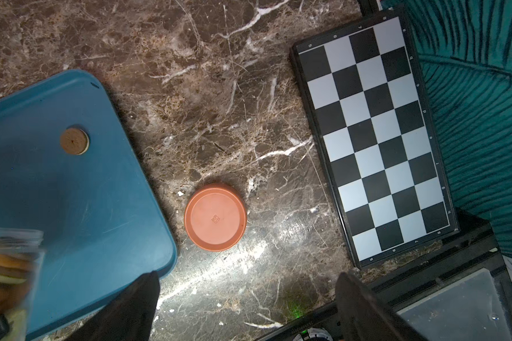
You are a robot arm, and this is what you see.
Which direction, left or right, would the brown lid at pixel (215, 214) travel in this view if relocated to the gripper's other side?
right

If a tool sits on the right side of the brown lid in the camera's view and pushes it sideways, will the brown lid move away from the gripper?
yes

